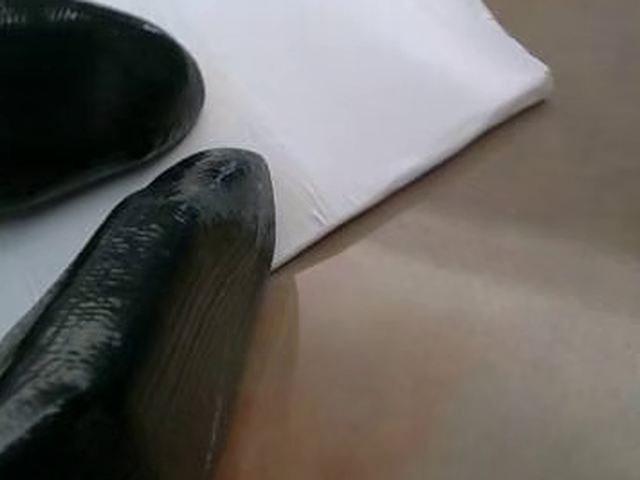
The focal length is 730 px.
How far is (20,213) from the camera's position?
0.359 ft

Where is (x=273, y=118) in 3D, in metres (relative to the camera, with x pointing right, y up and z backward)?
(-0.008, 0.021, -0.127)

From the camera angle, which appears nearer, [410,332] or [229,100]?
[410,332]

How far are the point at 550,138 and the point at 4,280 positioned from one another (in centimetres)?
9.0

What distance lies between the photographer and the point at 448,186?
0.120 m

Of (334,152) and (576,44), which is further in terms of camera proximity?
(576,44)

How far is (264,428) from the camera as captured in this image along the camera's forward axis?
0.092m

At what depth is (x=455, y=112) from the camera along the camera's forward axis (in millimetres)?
128

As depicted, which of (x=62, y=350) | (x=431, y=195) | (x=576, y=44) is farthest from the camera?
(x=576, y=44)

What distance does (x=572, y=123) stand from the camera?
129 millimetres

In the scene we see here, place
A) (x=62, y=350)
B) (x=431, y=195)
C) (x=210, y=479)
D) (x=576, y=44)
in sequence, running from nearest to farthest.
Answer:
1. (x=62, y=350)
2. (x=210, y=479)
3. (x=431, y=195)
4. (x=576, y=44)

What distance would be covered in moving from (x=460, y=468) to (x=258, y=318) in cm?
3.4

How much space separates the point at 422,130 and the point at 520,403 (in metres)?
0.053

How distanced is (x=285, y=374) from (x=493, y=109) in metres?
0.063

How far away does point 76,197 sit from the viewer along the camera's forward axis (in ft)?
0.370

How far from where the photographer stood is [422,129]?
0.412 feet

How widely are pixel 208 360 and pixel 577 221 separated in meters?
0.064

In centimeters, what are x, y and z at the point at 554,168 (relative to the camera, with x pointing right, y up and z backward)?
(4.0, 1.2, -12.1)

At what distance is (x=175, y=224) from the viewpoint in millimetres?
72

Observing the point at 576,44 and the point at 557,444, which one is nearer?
the point at 557,444

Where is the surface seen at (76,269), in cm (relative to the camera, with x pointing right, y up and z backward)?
(-2.2, -0.2, -6.7)

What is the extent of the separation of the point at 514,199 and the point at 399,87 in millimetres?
32

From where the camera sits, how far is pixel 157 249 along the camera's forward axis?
0.069m
